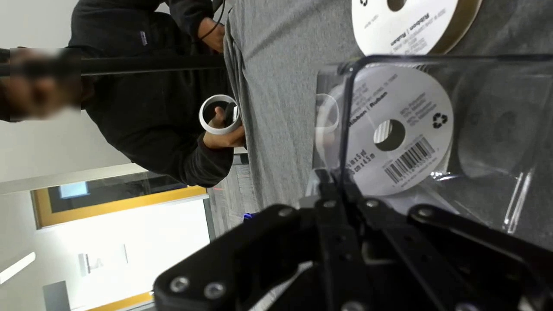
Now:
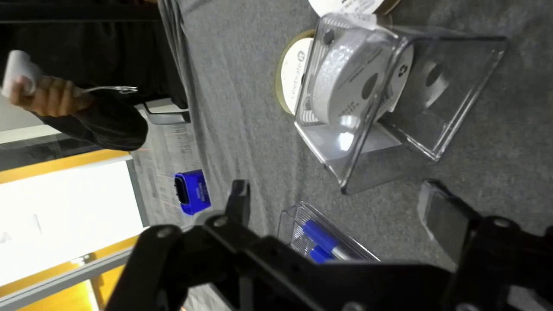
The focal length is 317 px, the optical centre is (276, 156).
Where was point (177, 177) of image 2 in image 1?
[245, 217]
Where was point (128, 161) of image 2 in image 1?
[204, 200]
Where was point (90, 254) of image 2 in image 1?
hidden
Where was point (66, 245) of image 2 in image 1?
[146, 275]
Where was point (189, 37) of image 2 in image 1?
[249, 81]
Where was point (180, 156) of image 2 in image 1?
[251, 197]
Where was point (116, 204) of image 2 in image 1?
[192, 240]
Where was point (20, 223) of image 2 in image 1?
[111, 251]
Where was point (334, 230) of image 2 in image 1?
hidden
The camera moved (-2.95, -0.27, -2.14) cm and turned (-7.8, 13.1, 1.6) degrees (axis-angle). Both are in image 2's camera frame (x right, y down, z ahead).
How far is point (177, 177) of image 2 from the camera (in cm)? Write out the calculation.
Same point in image 1: (245, 217)
Lens distortion: small
Corrected for the turn = (245, 217) rotated by (7.8, -13.1, -1.6) degrees = (171, 177)
Disparity in x = 171 − 177 = -6 px, too small to triangulate
Depth ≈ 266.3 cm
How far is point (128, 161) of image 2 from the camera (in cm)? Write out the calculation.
Same point in image 1: (204, 200)
Lens distortion: small
Corrected for the turn = (204, 200) rotated by (7.8, -13.1, -1.6) degrees = (124, 161)
Disparity in x = 124 − 128 = -4 px, too small to triangulate
Depth ≈ 450.8 cm
